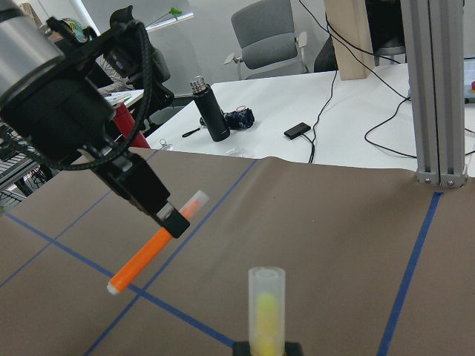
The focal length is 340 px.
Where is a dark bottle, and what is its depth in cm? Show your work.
Position in the image: (203, 96)
Edges: (195, 79), (223, 138)
Apparent size = √((223 − 195)² + (138 − 79)²) = 65 px
True size ≈ 22.6 cm
Distance from the camera = focal length × true size ÷ apparent size = 340 × 22.6 ÷ 65 = 118.2 cm
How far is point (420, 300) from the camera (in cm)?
42.7
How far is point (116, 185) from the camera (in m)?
0.283
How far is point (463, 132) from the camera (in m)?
0.485
